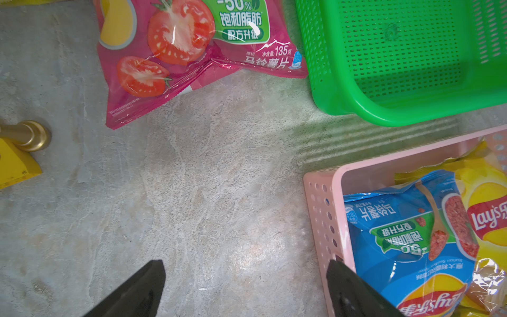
left or right of the gripper, the green basket @ 407,62?
Right.

Side of the magenta bag @ 169,46 with respect to the end effector: left or right?
Left.

Given the gripper's current pointing direction, how far ahead of the fingertips is the green basket @ 407,62?
26.3 cm.

What's the straight-line gap from fingertip to the blue potato chips bag @ 416,267?
20.2 cm.

Robot, how far forward along the gripper's pointing direction is the magenta bag @ 169,46 from your fingertips?
10.2 cm.

